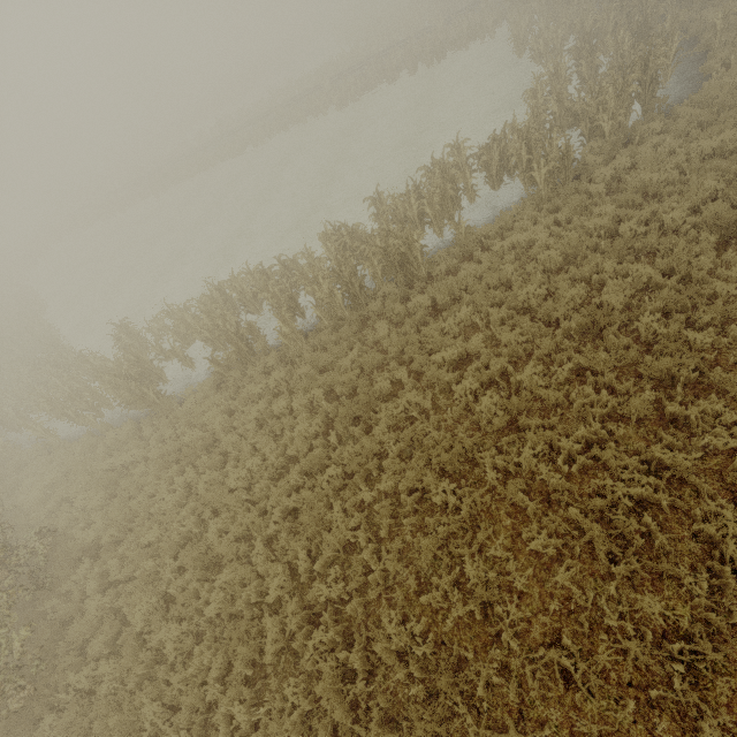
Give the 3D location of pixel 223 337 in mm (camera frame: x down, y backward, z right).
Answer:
(-1029, -12422, -4872)

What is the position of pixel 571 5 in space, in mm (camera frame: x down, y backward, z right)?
(-17007, -17250, 9514)

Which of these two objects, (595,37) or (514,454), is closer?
(514,454)

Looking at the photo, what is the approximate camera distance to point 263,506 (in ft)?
28.7

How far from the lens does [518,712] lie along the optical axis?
5129mm

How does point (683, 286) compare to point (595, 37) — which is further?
point (595, 37)

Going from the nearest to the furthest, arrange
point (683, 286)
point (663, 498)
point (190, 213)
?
point (663, 498) < point (683, 286) < point (190, 213)

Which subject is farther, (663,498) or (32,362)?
(32,362)

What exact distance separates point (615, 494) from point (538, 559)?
1622 mm

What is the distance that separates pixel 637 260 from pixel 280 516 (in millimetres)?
10388

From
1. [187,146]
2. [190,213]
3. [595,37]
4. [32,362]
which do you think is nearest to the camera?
[595,37]

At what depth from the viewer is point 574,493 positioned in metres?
6.44

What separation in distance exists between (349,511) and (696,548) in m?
5.74

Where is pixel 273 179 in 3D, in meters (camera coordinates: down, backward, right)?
(-13.43, -26.12, -6.74)

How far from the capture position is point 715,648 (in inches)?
187

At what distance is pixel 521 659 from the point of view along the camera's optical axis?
17.5 ft

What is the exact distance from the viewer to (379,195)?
45.0ft

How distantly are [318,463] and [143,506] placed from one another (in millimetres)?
5423

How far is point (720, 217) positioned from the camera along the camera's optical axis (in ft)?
25.3
